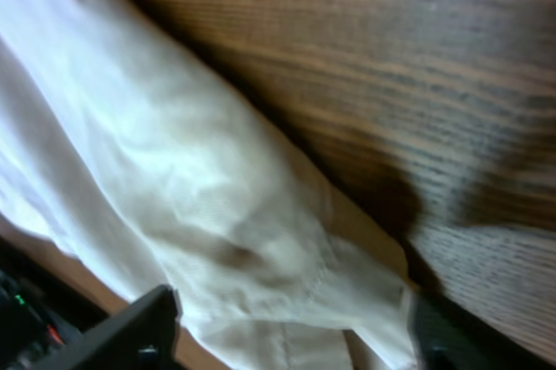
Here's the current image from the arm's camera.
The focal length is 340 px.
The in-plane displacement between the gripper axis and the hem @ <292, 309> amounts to 0 centimeters left and 2 centimeters down.
